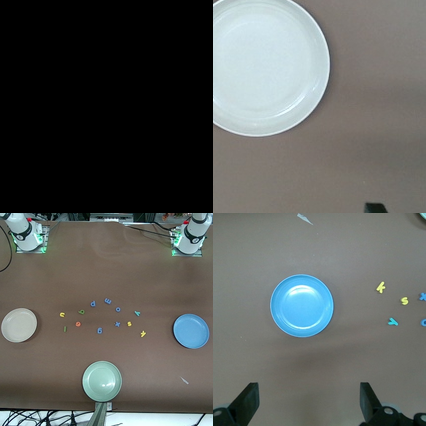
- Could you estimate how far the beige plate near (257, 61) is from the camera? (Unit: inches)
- 20.7 inches
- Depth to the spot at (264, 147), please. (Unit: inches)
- 22.3 inches
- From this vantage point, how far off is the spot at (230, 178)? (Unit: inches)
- 22.6 inches
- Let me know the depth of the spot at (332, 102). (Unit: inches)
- 22.0 inches
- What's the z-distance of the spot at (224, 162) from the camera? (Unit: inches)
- 22.3 inches
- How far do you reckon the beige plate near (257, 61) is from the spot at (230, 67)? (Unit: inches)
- 1.5 inches
